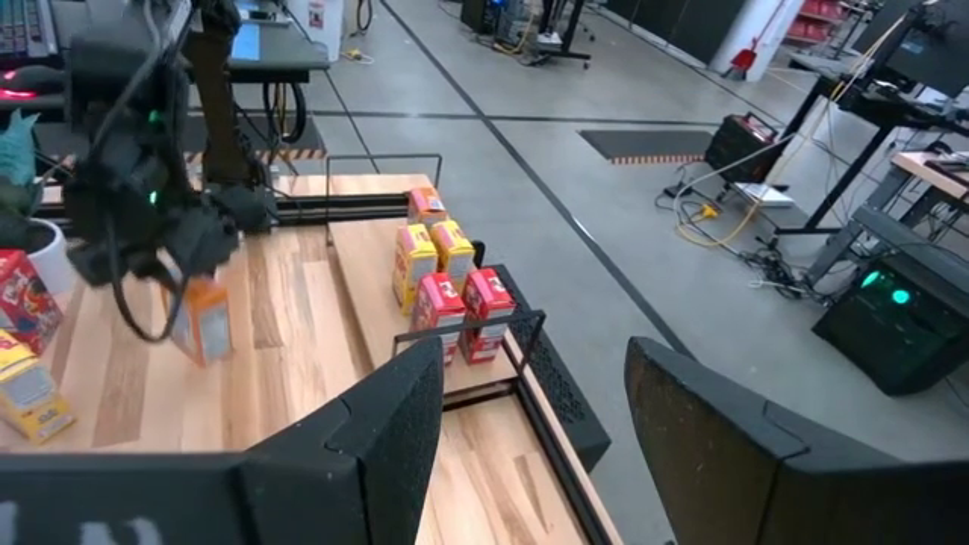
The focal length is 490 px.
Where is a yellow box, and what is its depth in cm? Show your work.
Position in the image: (415, 259)
Edges: (412, 307), (418, 224)
Apparent span = √((418 - 412)² + (307 - 224)²) = 83 px
Actual span ≈ 12.8 cm
Depth = focal length · actual span / apparent span = 490 · 12.8 / 83 = 75.6 cm
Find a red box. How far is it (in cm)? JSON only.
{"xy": [32, 317], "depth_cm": 61.6}
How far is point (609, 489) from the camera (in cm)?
159.1
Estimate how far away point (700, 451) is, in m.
0.08
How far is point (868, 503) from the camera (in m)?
0.05
